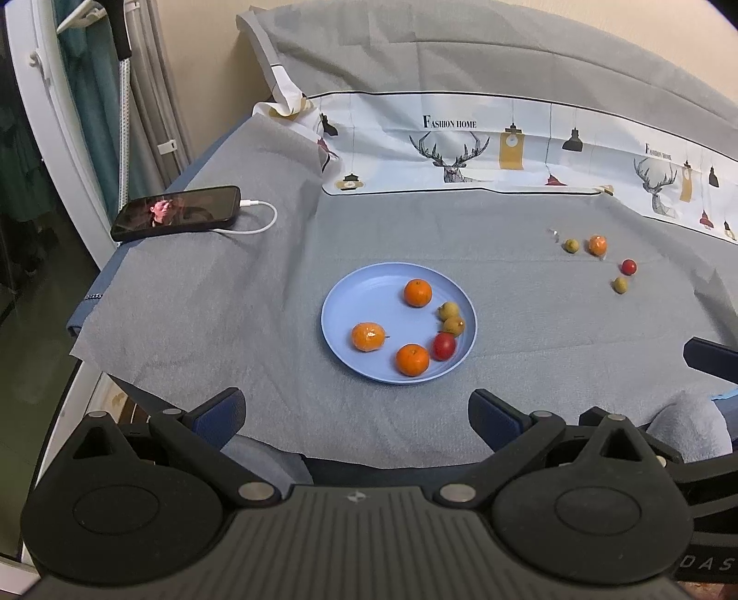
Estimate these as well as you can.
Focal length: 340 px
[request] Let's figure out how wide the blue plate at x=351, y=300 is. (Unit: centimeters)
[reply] 19.8
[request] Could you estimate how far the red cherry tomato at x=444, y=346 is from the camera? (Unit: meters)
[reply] 0.393
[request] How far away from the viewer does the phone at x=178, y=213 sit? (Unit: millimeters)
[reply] 349
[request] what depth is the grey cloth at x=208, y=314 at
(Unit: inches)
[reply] 12.0
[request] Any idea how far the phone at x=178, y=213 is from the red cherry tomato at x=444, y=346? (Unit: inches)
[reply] 13.8
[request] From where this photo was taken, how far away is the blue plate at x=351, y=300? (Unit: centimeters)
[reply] 46.8
